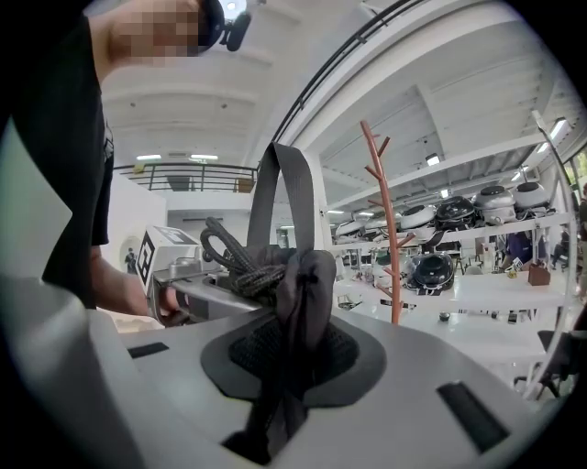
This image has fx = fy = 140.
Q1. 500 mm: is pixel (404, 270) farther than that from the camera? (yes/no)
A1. Yes

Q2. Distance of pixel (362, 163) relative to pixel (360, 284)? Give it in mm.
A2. 2605 mm

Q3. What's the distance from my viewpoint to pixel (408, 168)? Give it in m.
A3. The depth is 2.624 m.

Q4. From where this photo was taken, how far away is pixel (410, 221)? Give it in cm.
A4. That's 91.4 cm.

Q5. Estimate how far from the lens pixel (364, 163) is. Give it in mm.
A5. It's 2650 mm away.

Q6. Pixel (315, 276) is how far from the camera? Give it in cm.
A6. Maybe 8.1 cm.

